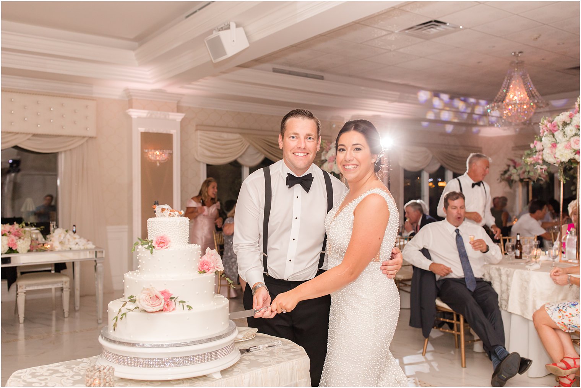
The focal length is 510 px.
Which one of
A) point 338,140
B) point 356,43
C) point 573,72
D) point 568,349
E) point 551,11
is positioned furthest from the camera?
point 573,72

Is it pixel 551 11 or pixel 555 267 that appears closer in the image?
pixel 555 267

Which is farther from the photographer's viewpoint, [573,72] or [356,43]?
[573,72]

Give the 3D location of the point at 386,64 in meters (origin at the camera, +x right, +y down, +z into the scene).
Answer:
(1.56, -2.12, 8.33)

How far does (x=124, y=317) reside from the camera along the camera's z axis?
195 cm

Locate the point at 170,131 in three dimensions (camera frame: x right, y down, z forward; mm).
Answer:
(-1949, -1010, 8289)

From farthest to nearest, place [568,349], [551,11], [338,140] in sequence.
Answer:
[551,11], [568,349], [338,140]

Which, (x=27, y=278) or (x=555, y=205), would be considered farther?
(x=555, y=205)

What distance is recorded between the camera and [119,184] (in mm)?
8312

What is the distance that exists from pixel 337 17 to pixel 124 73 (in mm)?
4051

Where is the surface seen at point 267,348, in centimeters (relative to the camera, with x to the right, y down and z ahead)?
(-10, 67, 221)

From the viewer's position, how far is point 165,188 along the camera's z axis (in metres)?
8.23

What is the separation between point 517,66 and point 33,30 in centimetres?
697

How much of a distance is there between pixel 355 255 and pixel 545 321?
267cm

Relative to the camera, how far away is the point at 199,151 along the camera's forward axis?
902cm

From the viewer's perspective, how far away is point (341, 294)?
7.64ft

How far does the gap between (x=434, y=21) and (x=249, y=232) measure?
15.5 feet

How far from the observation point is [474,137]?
13117mm

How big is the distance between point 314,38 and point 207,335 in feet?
18.4

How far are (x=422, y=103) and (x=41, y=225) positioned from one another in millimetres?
7694

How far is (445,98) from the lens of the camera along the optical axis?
11.2 metres

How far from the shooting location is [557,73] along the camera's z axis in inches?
354

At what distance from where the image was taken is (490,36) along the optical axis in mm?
6824
